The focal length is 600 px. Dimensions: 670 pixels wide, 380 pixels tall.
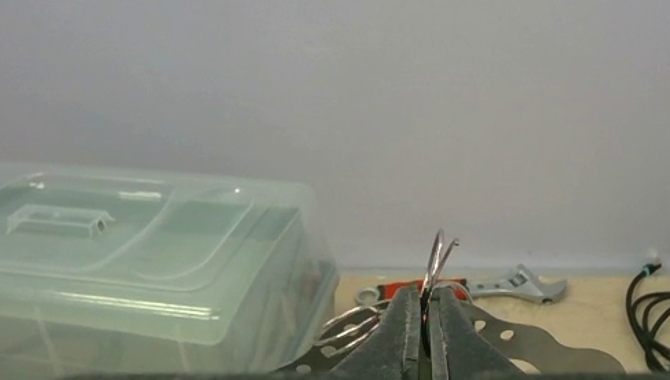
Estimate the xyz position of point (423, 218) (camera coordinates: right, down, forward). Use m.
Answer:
(0.114, 0.036, 0.754)

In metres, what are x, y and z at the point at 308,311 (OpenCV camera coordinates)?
(-0.021, 0.110, 0.554)

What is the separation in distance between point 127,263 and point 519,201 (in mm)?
451

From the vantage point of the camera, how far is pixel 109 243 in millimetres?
515

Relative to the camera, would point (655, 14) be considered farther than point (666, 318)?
No

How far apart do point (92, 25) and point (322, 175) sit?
30.1 centimetres

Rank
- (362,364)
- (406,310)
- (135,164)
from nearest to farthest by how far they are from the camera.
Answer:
(362,364), (406,310), (135,164)

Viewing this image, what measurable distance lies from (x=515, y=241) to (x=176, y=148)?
1.432 ft

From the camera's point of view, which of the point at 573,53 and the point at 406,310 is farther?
the point at 573,53

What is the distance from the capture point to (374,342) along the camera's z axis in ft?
0.326

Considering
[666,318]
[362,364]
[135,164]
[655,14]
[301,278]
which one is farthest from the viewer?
[135,164]

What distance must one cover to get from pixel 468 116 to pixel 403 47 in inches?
4.29

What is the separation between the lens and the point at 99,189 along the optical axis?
590 millimetres

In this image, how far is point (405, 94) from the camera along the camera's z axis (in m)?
0.676

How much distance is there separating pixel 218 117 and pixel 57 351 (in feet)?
1.085

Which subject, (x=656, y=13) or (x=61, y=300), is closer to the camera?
(x=61, y=300)

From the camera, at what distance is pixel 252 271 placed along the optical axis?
46.3 cm

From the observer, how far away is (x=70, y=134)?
2.554ft

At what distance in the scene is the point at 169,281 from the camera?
0.456 m

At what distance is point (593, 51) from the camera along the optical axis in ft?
2.001

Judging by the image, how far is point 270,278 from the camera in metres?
0.484

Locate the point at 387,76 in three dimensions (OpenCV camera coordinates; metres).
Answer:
(0.060, -0.127, 0.669)

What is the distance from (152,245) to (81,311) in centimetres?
7.0
